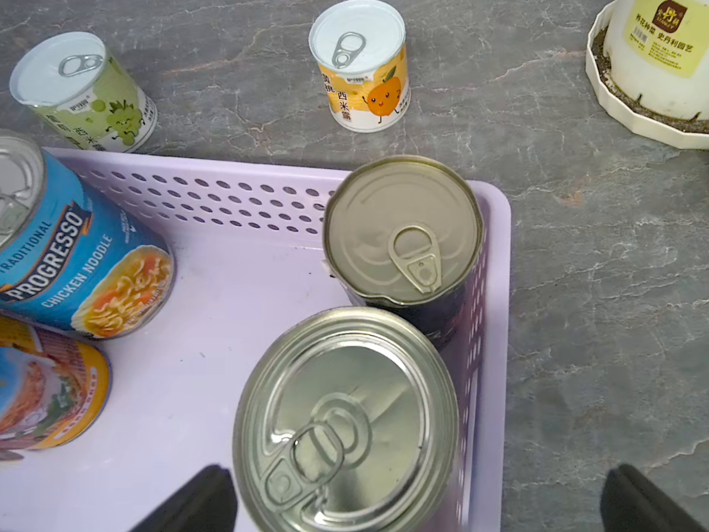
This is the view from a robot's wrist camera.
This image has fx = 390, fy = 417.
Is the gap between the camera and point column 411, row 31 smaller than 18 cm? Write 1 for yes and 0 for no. 0
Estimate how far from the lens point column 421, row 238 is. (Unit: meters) Approximately 0.178 m.
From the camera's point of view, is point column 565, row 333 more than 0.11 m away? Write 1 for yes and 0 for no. 1
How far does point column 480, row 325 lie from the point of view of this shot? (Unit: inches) Around 7.6 in.
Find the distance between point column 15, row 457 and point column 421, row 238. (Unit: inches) Around 11.2 in.
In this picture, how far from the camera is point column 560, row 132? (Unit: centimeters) I'd say 30.8 cm.
